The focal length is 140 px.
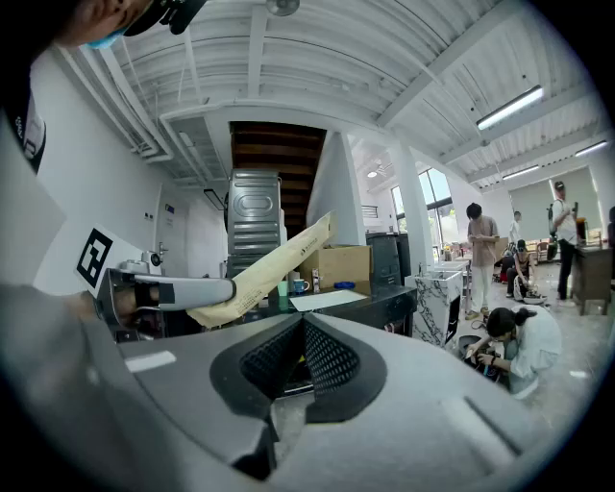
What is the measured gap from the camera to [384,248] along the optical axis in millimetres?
1663

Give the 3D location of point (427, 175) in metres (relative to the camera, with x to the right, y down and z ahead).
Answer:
(5.493, -3.071, 5.098)

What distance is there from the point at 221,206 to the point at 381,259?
3625mm

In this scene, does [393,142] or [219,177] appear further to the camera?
[219,177]

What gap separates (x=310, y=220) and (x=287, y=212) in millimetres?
506

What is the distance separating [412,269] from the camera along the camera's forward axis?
1.633 meters

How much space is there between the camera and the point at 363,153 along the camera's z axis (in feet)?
16.246

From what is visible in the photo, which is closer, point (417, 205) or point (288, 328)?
point (288, 328)

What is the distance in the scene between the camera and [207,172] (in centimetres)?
207.9

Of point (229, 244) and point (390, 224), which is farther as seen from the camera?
point (390, 224)

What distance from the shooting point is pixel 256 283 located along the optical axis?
148 millimetres

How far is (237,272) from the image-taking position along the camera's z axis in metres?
1.154

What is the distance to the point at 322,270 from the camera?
1.106m

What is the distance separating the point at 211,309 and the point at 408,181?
224.5 centimetres

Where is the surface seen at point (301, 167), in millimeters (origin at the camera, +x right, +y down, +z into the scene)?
(-72, -1174, 2110)

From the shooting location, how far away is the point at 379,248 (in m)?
1.639

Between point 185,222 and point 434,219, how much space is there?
8.528m
